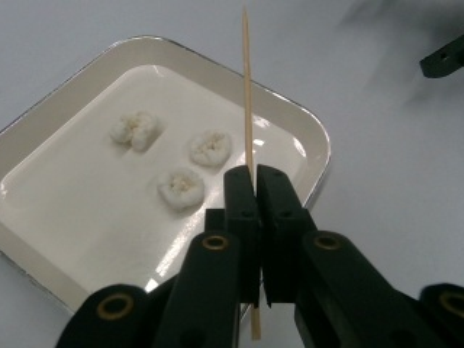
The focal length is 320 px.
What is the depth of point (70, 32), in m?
0.228
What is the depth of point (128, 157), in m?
0.178
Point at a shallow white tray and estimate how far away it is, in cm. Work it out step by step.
Location: (57, 199)
Opposite edges: (27, 273), (199, 56)
Size in the image = sqrt((199 - 27)**2 + (273 - 56)**2) = 277 px
True size ~ 15.0 cm
Depth = focal length * true size / size in the image = 320 * 15.0 / 277 = 17.3 cm
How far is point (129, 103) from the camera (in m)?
0.197
